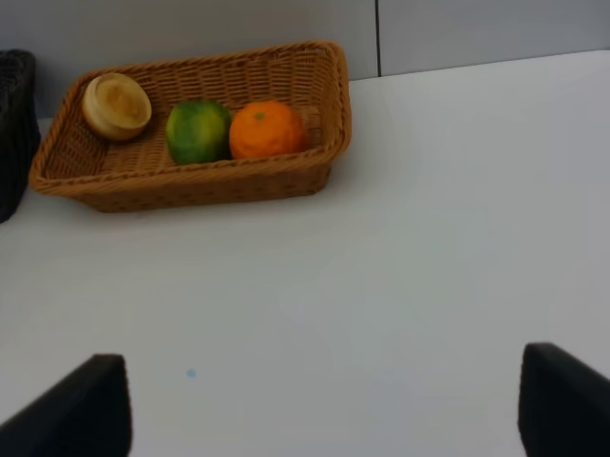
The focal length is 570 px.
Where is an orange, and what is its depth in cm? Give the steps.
Location: (268, 129)
Edge pixels: (229, 132), (303, 125)
Apparent size = √((303 - 229)² + (132 - 125)²) = 74 px
True size ≈ 7.0 cm
Distance = focal length · true size / apparent size = 570 · 7.0 / 74 = 53.9 cm
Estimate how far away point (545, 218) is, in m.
0.50
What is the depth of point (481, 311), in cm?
44.2
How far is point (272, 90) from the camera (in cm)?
64.5
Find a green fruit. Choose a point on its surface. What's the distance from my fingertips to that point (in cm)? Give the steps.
Where the fingertips would meet: at (325, 379), depth ≈ 12.0 cm
Green fruit: at (197, 128), depth ≈ 54.0 cm
Forward = object depth - fingertip depth = 54.0 - 12.0 = 42.0 cm
Right of the fingertips ≈ -10.4 cm
Down from the fingertips ≈ -12.8 cm
Straight-line distance = √(forward² + right² + down²) = √(42.0² + (-10.4)² + (-12.8)²) = 45.1 cm
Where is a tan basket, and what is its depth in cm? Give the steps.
Location: (111, 176)
Edge pixels: (38, 152), (350, 113)
Apparent size = √((350 - 38)² + (152 - 113)²) = 314 px
True size ≈ 30.1 cm
Distance = focal length · true size / apparent size = 570 · 30.1 / 314 = 54.6 cm
